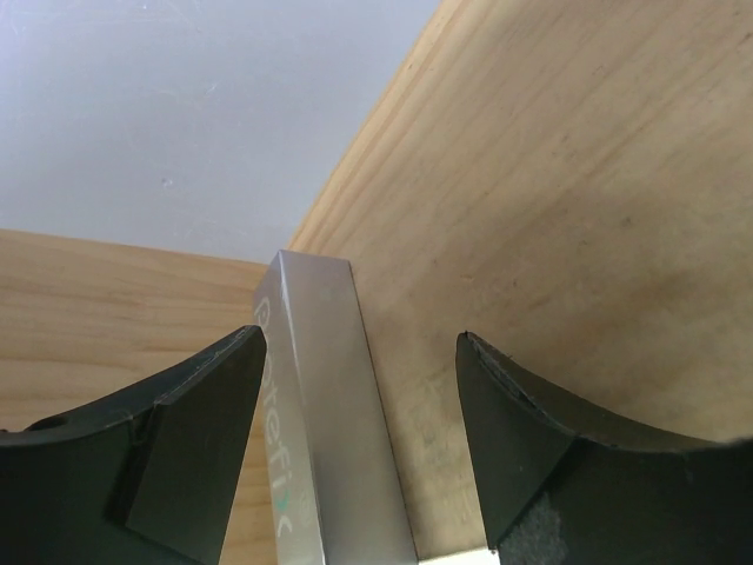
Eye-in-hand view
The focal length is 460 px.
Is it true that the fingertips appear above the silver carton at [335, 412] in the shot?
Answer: yes
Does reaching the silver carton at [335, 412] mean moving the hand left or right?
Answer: left
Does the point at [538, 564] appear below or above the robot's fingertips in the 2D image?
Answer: below
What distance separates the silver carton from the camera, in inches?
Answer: 7.5
